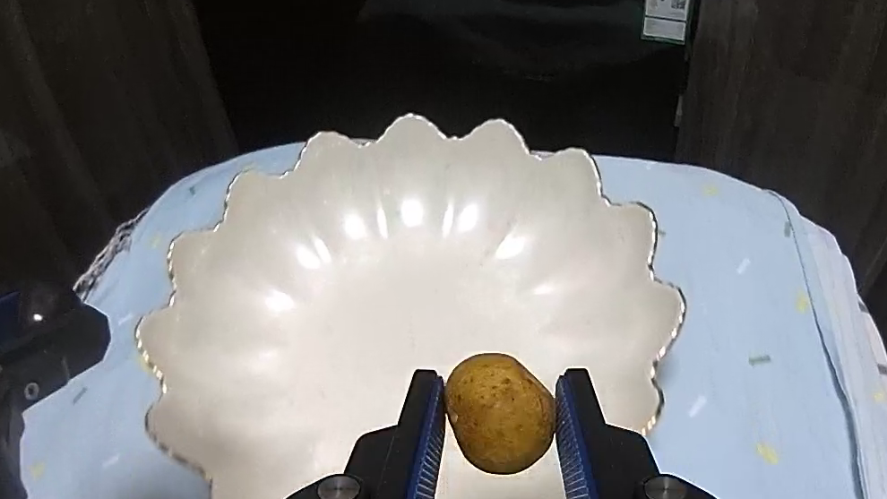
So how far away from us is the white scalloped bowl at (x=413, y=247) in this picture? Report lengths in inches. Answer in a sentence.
The range from the camera to the white scalloped bowl at (x=413, y=247) is 14.4 inches.
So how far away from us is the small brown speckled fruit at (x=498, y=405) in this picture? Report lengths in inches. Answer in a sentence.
The range from the camera to the small brown speckled fruit at (x=498, y=405) is 4.4 inches.
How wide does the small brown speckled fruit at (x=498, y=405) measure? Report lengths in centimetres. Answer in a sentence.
Edge to edge, the small brown speckled fruit at (x=498, y=405) spans 2.7 centimetres.
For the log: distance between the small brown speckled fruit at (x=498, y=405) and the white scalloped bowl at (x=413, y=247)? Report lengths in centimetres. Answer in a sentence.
As the crow flies, the small brown speckled fruit at (x=498, y=405) to the white scalloped bowl at (x=413, y=247) is 26.3 centimetres.
